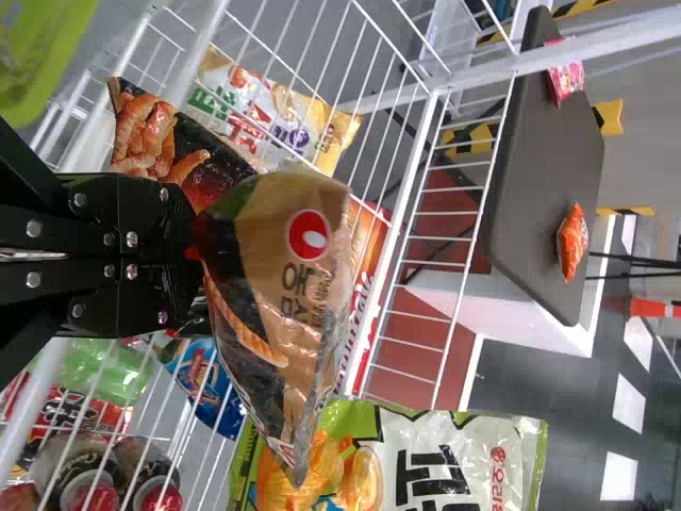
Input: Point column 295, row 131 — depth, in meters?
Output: 0.558 meters.
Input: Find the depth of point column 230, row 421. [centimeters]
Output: 40.3 centimeters.
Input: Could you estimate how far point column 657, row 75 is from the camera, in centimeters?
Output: 148.5 centimeters.
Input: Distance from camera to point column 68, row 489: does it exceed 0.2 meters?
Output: Yes.
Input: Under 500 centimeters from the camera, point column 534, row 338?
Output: Yes.
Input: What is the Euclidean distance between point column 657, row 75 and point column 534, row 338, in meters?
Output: 1.167 meters.
